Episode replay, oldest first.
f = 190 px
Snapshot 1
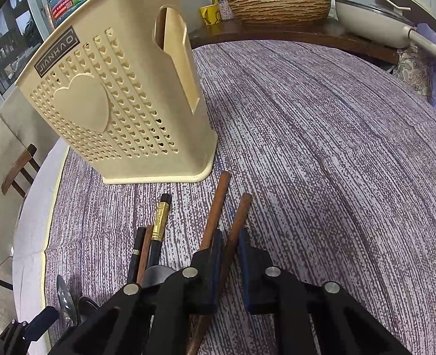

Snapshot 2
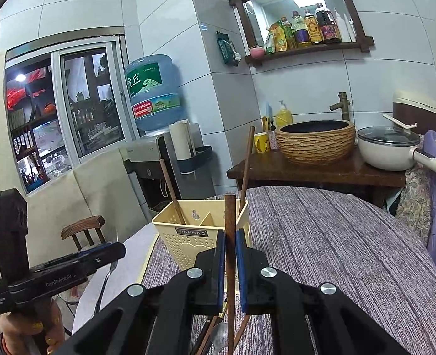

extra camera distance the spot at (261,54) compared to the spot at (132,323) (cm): 87.2
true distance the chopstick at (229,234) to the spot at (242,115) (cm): 99.9
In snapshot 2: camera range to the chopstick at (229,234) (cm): 11.4
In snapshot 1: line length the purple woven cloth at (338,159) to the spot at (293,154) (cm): 4.1
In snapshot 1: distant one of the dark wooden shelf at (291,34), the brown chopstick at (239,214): dark wooden shelf
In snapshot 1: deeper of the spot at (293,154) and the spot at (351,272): spot at (293,154)
